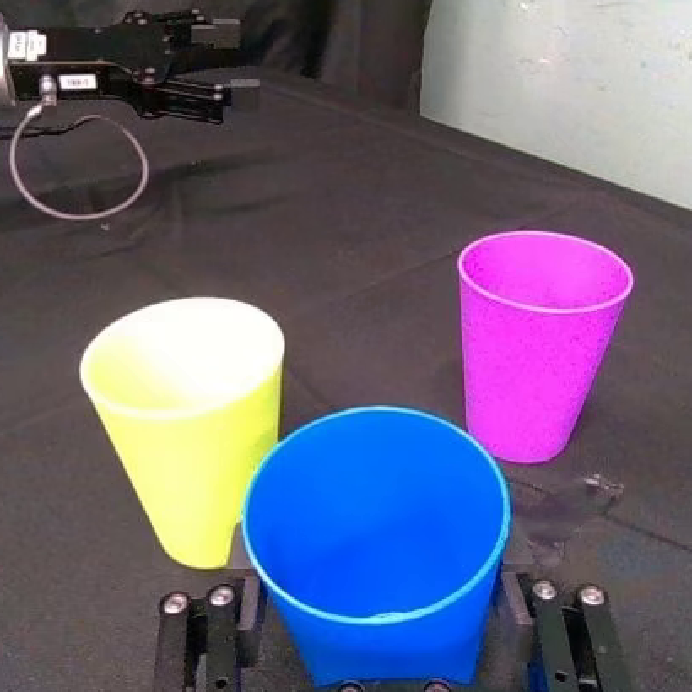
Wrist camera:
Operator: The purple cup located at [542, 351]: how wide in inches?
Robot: 2.1 inches
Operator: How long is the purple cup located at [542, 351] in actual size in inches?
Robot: 3.8 inches
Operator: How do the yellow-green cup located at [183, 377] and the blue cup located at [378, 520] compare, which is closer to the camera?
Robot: The blue cup
